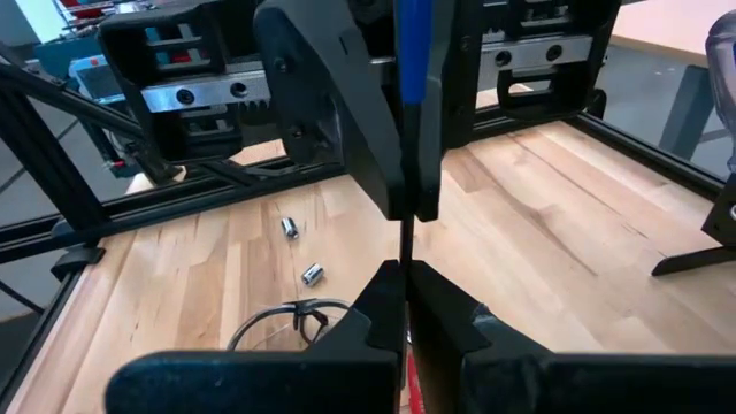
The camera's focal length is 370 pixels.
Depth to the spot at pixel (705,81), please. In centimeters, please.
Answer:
About 113.4 centimeters.
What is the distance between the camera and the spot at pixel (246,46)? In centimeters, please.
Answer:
Roughly 14.0 centimeters from the viewpoint.
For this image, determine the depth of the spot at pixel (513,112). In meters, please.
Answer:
About 0.161 meters from the camera.
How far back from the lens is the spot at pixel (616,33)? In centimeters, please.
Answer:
101.0 centimeters, roughly.
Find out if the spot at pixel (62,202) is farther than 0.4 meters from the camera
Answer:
yes
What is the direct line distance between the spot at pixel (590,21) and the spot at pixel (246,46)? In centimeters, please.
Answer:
The distance is about 13.3 centimeters.
